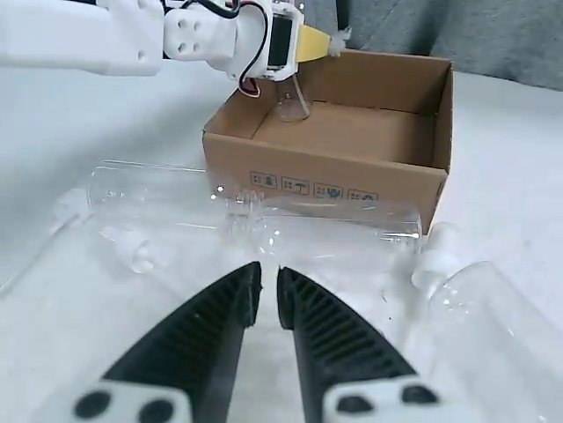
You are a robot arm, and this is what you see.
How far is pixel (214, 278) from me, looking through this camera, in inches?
10.0 inches.
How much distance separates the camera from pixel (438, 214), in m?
That's 0.287 metres.
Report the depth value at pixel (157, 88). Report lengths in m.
About 0.437 metres.
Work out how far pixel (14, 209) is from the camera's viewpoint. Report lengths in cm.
Roughly 30.7 centimetres from the viewpoint.
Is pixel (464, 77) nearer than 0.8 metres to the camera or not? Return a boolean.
True
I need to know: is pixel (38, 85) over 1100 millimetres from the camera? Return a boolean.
False
